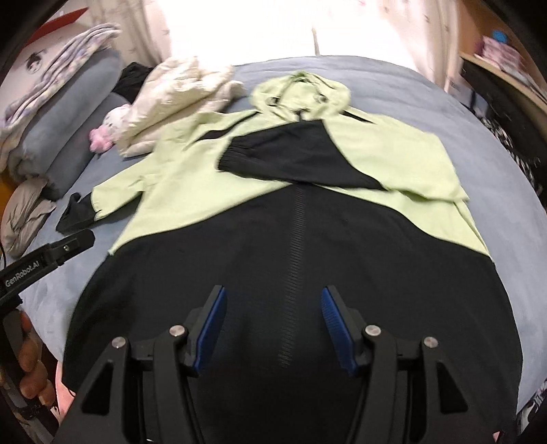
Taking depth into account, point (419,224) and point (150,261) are 337 millimeters apart.
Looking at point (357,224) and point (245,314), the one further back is point (357,224).
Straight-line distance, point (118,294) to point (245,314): 169 millimeters.
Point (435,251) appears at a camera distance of 187 millimeters.
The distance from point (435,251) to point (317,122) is 309 millimeters.
